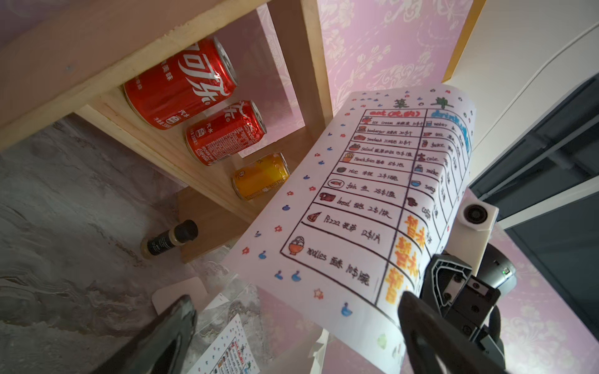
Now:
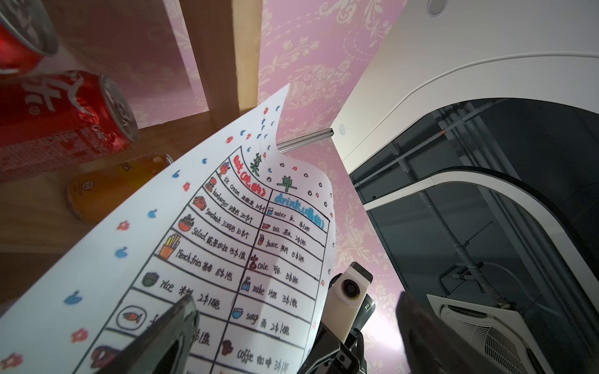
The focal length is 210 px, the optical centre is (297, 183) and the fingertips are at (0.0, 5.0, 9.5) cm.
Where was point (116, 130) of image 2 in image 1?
[258, 124]
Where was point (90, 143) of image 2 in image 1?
[247, 133]
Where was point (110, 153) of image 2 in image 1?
[255, 140]
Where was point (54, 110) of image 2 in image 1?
[234, 118]
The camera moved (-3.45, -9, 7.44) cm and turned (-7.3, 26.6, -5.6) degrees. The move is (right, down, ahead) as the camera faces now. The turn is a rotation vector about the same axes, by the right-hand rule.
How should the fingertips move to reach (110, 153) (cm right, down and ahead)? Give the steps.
Same point in image 1: (255, 140)
Lens distortion: small
With the camera's turn undone = (255, 140) rotated by (7.3, -26.6, 5.6) degrees = (137, 86)
Parallax in y = 86 − 153 = -67 px
Pixels from centre = 86 − 183 = -97 px
Depth = (focal length × move down − pixels from centre × move ahead) ÷ parallax = (210 × (-9) − (-97) × 7.44) ÷ (-67) = (-1890 − (-721.68)) ÷ (-67) = -1168.32 ÷ (-67) = 17.4 cm
Right of the camera = (x − centre x) × depth ÷ focal length = (110 − 297) × 17.4 ÷ 210 = -15.5 cm
Down from the camera = (y − centre y) × depth ÷ focal length = (153 − 183) × 17.4 ÷ 210 = -2.5 cm
From the fingertips = (right, down, depth) − fingertips = (-15.5, -2.5, 17.4) − (0.0, 5.0, 9.5) = (-15.5, -7.5, 7.9) cm
Between the fingers? no
